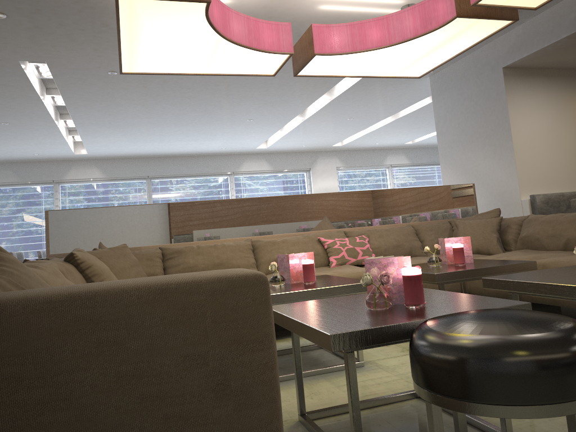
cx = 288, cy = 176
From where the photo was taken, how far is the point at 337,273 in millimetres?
3403

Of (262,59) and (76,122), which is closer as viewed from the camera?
(262,59)

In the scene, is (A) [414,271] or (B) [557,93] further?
(B) [557,93]

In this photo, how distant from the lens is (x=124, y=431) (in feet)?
2.40

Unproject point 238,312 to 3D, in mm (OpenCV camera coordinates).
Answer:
(-81, 222, 814)

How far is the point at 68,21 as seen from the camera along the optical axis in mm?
3935

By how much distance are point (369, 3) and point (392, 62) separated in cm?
65

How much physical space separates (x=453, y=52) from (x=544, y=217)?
1385 mm

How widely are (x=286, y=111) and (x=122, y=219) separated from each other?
160 inches

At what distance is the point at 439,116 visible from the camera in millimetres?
6154

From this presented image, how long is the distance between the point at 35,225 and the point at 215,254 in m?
7.37

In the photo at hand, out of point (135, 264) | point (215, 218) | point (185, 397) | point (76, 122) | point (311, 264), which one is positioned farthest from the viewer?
point (76, 122)

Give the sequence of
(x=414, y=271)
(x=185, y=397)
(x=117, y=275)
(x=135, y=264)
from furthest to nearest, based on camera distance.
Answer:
(x=135, y=264) > (x=117, y=275) > (x=414, y=271) > (x=185, y=397)

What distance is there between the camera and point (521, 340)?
1.02 m

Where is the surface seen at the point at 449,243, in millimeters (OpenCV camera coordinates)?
(987, 409, 3035)

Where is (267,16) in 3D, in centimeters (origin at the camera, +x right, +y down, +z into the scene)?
(-17, -134, 416)

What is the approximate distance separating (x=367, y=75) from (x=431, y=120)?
5.38 m

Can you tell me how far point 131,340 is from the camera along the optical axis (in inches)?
29.7

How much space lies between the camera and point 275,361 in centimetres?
84

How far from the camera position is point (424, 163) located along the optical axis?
482 inches

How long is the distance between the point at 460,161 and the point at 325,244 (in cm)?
270

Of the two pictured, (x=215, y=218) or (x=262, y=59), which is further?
(x=215, y=218)

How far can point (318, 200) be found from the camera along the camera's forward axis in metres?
4.30
